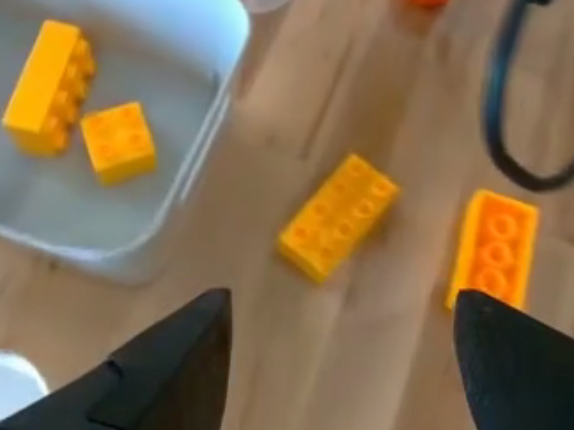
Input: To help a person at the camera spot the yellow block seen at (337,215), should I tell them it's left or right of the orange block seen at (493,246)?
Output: Left.
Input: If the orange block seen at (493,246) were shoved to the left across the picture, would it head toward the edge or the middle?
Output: The middle.
